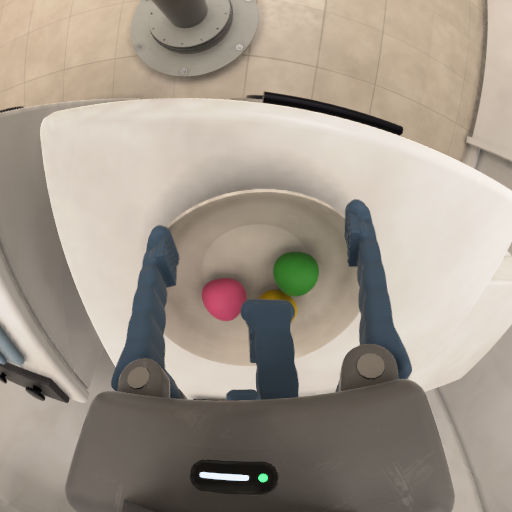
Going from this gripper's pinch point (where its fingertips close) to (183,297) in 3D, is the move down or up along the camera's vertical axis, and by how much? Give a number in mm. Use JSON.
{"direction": "down", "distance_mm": 69}

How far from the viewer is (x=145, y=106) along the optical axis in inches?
7.32

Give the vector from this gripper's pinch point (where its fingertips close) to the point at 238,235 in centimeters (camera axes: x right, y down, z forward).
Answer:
(-2.0, -0.3, 8.4)

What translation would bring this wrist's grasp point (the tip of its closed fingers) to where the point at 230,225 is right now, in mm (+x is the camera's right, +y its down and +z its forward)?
(-27, -12, 73)

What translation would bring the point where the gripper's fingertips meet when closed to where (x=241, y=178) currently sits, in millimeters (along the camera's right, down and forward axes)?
(-15, -56, 56)

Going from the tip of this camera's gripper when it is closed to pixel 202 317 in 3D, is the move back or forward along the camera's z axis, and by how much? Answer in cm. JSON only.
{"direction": "forward", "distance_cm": 13.3}

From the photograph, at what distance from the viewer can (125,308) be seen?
32.0 centimetres

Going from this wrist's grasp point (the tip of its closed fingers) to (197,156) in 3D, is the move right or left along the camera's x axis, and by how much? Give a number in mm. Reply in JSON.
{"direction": "left", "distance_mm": 56}

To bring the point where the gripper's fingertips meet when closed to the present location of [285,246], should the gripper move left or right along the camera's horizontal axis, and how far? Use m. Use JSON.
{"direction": "right", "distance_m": 0.031}

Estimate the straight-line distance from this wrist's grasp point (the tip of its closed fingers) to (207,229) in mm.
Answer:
85

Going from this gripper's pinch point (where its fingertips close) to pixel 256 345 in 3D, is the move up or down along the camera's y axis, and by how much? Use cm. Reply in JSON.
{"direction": "down", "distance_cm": 6.9}

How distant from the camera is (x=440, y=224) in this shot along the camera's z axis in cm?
27.6

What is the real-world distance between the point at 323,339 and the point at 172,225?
0.756 feet

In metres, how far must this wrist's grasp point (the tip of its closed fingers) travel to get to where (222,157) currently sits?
0.091

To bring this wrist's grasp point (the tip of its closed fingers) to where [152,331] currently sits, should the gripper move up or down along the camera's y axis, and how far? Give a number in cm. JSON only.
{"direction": "down", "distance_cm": 5.2}

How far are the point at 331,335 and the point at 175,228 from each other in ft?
0.737

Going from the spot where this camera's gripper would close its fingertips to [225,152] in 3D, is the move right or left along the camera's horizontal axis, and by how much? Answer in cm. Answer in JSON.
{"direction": "left", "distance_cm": 3.0}

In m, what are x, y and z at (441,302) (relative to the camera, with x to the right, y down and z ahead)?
(0.356, 0.089, 0.376)

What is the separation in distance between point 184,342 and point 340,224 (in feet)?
0.732

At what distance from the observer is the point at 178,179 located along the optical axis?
0.226 m
